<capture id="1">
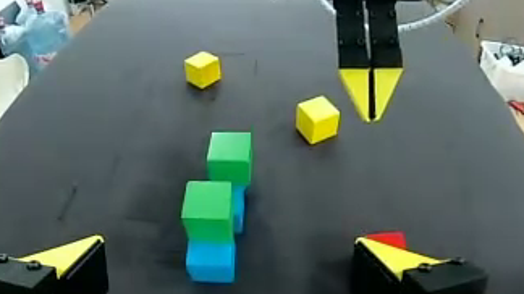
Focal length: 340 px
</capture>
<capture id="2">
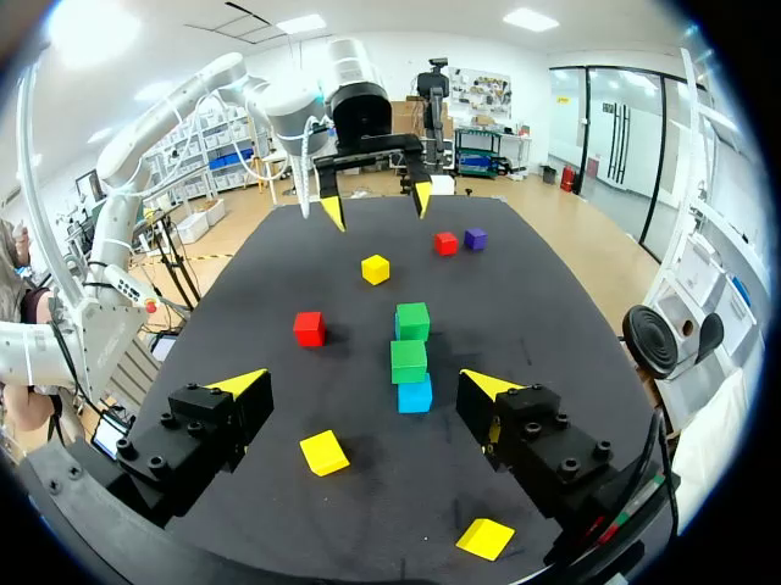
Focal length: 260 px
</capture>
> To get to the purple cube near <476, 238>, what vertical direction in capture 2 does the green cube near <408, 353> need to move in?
up
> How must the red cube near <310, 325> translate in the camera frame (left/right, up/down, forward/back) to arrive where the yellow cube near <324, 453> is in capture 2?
3.3 centimeters right, 8.9 centimeters down, 11.8 centimeters back
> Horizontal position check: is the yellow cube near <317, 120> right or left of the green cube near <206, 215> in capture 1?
right
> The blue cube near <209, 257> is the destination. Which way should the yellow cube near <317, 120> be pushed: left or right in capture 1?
left
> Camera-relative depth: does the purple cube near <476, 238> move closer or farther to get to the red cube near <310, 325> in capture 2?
closer
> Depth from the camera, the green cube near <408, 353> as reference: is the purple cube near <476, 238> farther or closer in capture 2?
farther
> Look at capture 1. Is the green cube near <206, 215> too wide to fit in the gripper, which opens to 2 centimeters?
yes
